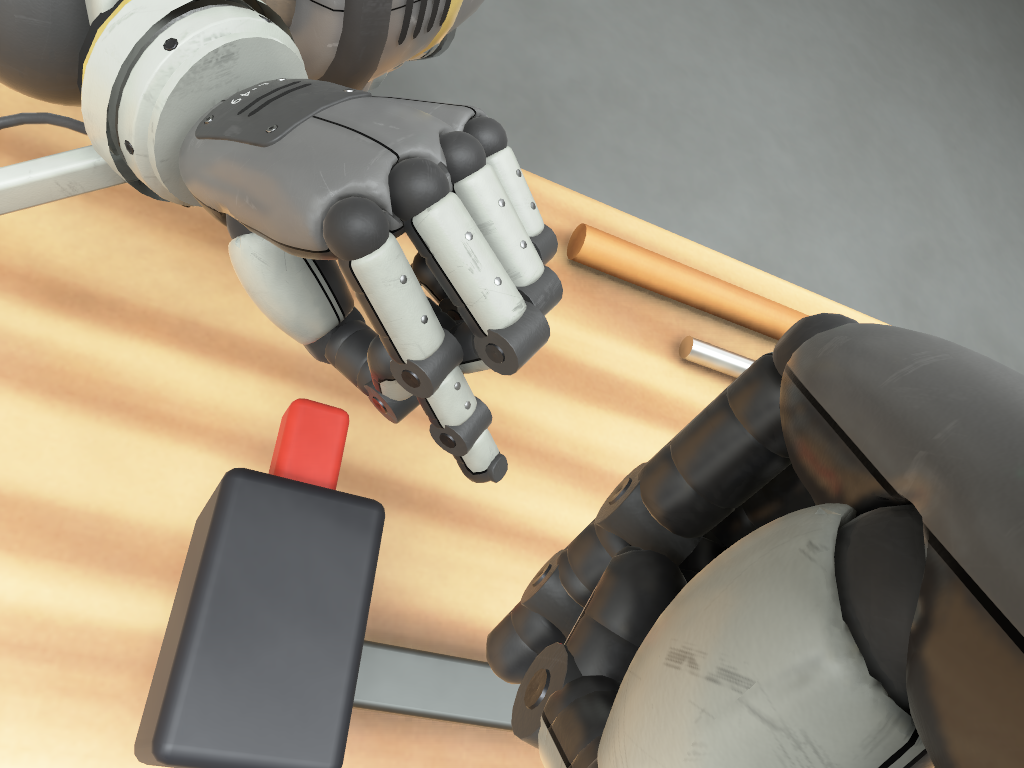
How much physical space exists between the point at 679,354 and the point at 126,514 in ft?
1.014

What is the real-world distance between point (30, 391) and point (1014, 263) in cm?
243.6

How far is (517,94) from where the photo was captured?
5.235 feet

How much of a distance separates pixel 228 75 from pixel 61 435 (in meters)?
0.176

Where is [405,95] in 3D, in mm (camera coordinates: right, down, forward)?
(-185, -502, 1467)

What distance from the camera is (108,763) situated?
0.979 feet

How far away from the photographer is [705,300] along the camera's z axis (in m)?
0.504

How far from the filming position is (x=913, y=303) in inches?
76.28

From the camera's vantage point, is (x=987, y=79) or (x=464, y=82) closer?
(x=464, y=82)

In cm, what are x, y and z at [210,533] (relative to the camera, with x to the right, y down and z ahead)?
(-8.4, 4.2, 23.4)

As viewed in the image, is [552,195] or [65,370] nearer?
[65,370]

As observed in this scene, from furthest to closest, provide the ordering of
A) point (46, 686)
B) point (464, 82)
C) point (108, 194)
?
point (464, 82)
point (108, 194)
point (46, 686)

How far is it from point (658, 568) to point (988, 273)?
2.363 metres

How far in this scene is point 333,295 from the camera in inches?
9.04

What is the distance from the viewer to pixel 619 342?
482mm

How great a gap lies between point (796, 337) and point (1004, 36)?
3238 mm

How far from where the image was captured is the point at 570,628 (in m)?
0.141

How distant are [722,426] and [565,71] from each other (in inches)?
66.35

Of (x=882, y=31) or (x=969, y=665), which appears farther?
(x=882, y=31)

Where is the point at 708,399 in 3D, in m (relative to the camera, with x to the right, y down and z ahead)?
(0.116, 0.009, 0.497)

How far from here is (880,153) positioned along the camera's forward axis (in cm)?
211.4

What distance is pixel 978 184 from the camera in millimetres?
2285

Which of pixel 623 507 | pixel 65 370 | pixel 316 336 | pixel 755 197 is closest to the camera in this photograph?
pixel 623 507
